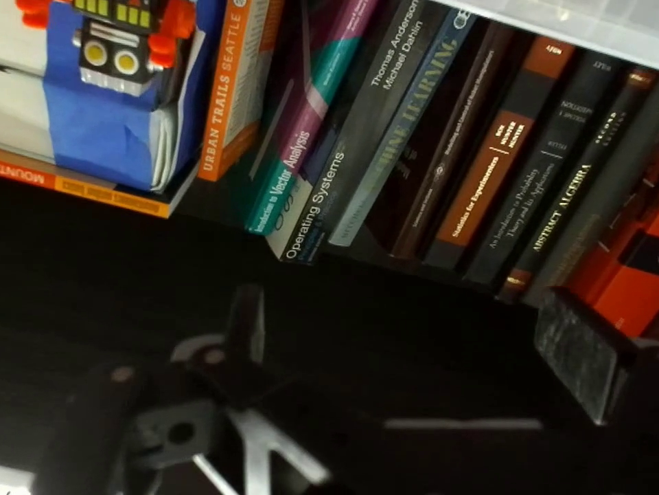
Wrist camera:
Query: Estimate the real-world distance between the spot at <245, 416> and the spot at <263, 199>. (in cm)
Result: 31.6
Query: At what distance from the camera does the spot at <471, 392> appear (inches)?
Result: 19.5
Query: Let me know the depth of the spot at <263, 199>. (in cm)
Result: 40.0
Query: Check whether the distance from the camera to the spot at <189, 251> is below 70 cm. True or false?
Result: true
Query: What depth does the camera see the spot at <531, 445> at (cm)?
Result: 9.1
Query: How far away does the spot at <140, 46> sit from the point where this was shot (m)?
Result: 0.205
